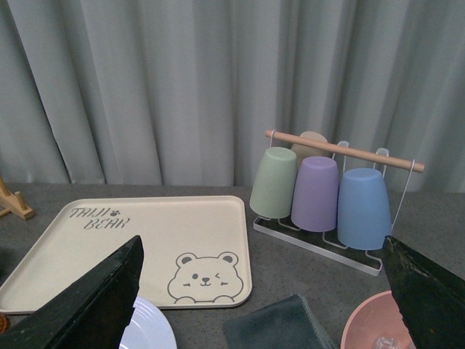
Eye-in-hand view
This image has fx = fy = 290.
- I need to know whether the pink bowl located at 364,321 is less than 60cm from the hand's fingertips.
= Yes.
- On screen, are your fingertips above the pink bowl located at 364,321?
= Yes.
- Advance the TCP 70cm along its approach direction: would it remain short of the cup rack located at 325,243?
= No.
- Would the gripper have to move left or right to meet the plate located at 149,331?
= left
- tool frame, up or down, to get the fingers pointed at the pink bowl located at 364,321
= down
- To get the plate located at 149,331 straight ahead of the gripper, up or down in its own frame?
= down
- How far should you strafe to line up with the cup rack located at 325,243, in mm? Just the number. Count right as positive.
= +154
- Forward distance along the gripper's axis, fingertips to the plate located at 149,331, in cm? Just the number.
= 13.8
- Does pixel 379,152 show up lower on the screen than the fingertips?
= No.
